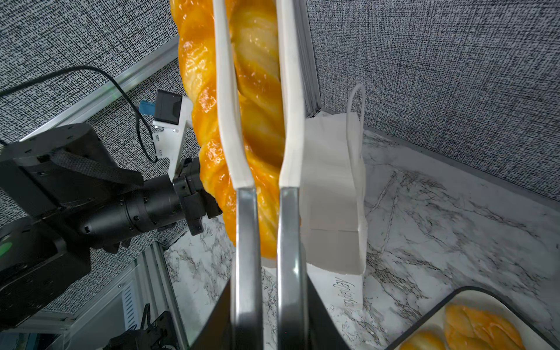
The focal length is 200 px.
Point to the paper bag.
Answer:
[331, 196]

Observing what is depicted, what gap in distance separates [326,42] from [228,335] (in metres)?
0.663

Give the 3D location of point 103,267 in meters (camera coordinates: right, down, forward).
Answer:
(-0.494, 0.276, 0.576)

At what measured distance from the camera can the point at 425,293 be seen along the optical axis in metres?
0.356

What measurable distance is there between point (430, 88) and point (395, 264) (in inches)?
14.59

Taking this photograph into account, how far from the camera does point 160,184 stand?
0.709 ft

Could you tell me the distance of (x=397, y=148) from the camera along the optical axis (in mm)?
544

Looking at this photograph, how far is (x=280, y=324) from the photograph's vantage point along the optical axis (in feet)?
0.208

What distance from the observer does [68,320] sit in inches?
22.11

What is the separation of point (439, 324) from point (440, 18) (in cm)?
49.5

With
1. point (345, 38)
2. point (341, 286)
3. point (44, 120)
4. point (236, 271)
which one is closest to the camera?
point (236, 271)

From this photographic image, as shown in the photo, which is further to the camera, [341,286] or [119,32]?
[119,32]

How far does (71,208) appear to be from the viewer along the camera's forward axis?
0.180 m

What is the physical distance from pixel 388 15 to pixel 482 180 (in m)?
0.392

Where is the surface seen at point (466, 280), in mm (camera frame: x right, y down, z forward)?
(348, 187, 350)

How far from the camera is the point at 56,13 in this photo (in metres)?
0.334

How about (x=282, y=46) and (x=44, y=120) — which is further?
(x=44, y=120)

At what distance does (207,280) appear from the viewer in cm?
50.8
